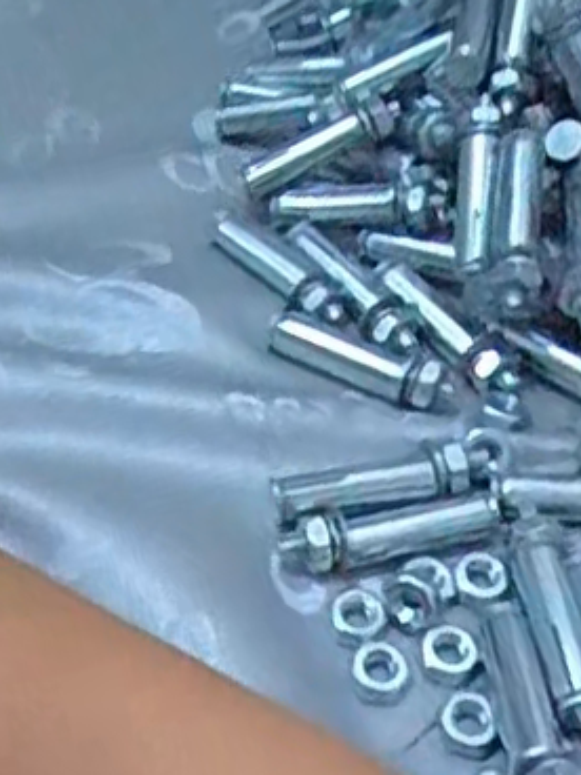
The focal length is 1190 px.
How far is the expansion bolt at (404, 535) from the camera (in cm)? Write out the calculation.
Edge pixels: (277, 550), (502, 522)
Actual size ≈ 5.6 cm
Apparent size = sqrt((502 - 277)^2 + (550 - 522)^2) = 227 px
Depth = focal length * actual size / apparent size = 1190 * 5.6 / 227 = 29.4 cm
